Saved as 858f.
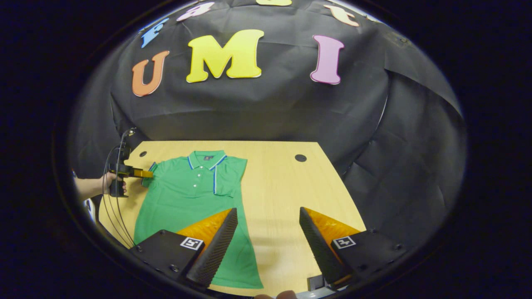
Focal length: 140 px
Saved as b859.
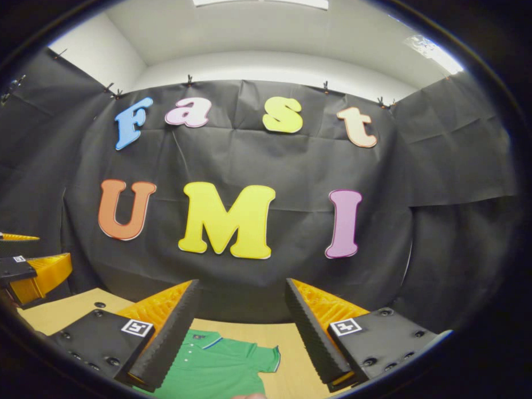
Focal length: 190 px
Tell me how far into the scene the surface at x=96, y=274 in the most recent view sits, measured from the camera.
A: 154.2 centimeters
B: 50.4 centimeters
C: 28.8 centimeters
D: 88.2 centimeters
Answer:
B
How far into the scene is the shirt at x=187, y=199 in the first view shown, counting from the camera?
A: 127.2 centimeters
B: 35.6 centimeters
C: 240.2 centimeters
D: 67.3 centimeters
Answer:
B
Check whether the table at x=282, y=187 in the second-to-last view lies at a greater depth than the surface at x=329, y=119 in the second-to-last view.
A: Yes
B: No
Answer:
B
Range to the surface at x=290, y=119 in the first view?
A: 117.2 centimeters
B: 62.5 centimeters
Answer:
B
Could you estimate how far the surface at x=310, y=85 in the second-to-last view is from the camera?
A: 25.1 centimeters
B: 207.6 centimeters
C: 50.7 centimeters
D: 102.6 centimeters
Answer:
C
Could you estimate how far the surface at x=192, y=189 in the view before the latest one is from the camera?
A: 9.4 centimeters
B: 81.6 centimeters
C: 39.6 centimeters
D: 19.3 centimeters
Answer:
C
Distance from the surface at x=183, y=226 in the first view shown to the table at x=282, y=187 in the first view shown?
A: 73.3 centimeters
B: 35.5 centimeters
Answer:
B
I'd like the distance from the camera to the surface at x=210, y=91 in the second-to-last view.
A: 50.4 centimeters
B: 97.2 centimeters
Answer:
A
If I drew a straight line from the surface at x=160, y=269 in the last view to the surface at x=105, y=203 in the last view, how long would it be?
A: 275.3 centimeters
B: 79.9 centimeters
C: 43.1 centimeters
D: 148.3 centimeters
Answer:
C
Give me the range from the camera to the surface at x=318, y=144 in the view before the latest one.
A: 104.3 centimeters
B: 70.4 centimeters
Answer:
B
